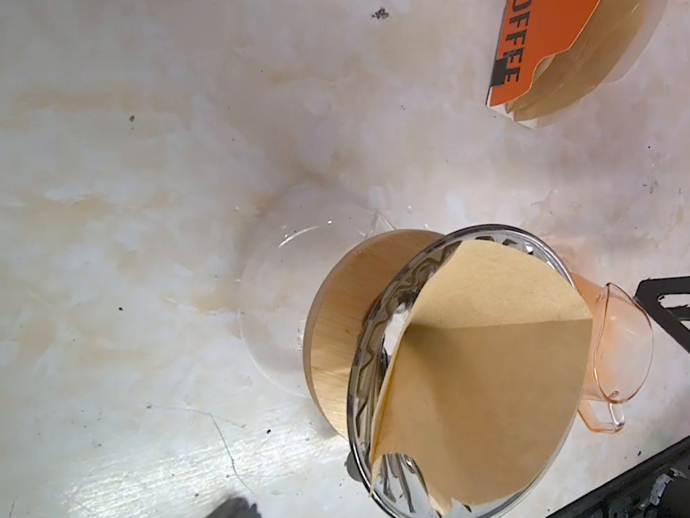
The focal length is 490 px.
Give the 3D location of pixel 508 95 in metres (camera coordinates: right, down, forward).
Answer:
(0.126, -0.119, 0.354)

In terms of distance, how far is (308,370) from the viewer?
0.714 feet

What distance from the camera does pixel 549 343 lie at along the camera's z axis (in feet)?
0.647

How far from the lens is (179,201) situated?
31.0cm

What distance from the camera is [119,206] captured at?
0.301 m

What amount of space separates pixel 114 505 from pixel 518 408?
0.235 metres

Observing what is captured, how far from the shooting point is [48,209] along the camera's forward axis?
292 mm

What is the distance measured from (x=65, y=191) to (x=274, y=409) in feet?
0.526

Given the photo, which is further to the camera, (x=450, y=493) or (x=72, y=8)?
(x=72, y=8)

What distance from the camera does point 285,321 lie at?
0.335 metres

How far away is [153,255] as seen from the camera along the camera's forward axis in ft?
1.011

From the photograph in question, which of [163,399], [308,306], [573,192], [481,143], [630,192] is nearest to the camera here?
[163,399]

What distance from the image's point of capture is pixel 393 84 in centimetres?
34.6

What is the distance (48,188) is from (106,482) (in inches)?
5.87

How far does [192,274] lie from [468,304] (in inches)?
6.81

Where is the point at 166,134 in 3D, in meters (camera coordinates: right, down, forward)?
(-0.092, -0.064, 0.304)

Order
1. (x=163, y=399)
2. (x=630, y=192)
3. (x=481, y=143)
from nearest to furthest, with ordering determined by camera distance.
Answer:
(x=163, y=399), (x=481, y=143), (x=630, y=192)

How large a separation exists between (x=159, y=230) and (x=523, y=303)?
0.208m

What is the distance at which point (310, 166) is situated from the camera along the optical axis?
332 millimetres

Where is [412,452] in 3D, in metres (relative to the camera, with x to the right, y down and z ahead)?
(0.023, 0.058, 0.157)

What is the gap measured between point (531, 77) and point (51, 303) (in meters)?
0.314

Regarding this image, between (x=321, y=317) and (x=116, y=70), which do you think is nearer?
(x=321, y=317)

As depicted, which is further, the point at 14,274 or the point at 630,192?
the point at 630,192
